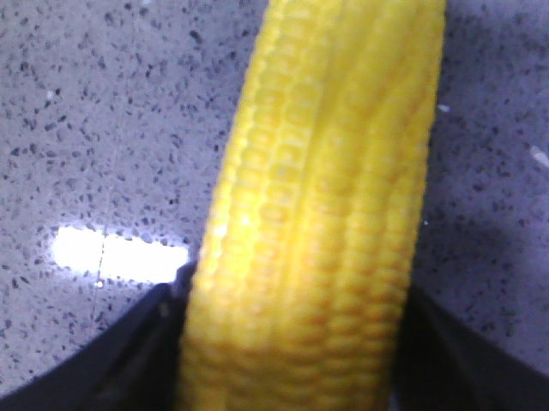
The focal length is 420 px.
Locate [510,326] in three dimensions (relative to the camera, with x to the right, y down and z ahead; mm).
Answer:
(71, 39, 127)

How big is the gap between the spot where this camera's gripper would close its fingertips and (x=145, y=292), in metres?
0.04

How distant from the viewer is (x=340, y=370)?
7.9 centimetres

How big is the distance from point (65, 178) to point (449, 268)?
0.395ft

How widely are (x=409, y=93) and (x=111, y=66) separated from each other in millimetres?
90

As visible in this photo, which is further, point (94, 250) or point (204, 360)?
point (94, 250)

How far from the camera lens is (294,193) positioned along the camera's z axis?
83 millimetres

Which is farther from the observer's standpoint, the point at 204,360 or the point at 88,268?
the point at 88,268

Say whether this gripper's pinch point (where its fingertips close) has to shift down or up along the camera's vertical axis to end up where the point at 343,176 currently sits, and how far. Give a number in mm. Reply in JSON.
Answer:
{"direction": "up", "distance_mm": 36}

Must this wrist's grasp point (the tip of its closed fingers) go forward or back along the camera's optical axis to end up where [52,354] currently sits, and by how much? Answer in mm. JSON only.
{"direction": "forward", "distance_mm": 18}

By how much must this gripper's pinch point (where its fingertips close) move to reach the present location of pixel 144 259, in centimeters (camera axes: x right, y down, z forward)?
(-4.3, -1.2, 1.5)

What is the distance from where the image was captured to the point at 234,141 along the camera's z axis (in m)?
0.09

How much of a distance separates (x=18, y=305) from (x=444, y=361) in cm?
12.5

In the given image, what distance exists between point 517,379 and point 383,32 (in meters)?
0.07

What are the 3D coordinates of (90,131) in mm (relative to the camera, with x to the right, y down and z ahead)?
(-56, -20, 131)

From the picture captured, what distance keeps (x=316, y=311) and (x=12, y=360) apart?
110mm

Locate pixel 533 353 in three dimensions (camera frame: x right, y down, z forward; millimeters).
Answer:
(78, 47, 127)

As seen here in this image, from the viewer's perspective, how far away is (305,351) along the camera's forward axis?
0.08 metres

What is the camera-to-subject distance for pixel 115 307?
133 mm

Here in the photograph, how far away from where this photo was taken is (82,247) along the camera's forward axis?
0.435ft

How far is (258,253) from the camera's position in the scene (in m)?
0.08

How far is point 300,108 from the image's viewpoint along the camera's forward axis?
0.09 metres

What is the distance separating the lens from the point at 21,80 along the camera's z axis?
132 millimetres

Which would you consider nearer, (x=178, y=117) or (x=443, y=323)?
(x=443, y=323)

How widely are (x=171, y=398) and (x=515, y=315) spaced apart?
0.10 meters
